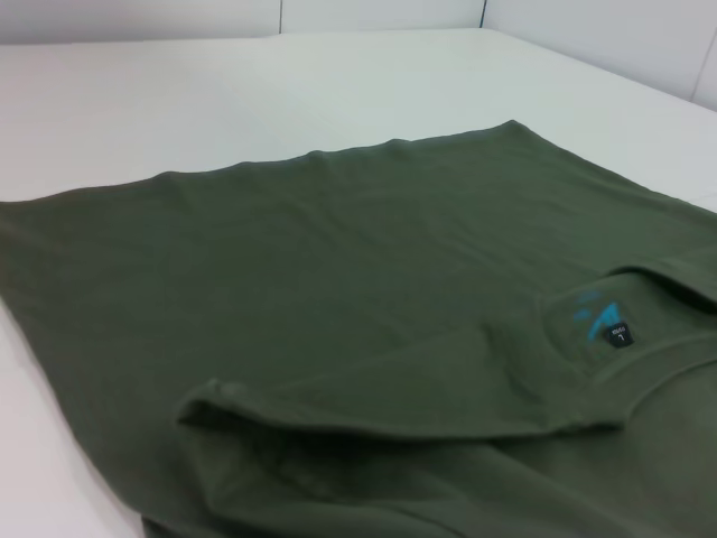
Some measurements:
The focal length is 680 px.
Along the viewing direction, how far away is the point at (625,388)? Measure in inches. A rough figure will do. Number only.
14
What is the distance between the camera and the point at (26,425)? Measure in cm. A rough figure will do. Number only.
29
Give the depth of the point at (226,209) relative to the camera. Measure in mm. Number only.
487
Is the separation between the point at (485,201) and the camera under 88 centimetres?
yes
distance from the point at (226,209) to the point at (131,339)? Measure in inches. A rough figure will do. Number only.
6
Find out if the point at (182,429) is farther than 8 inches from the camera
yes
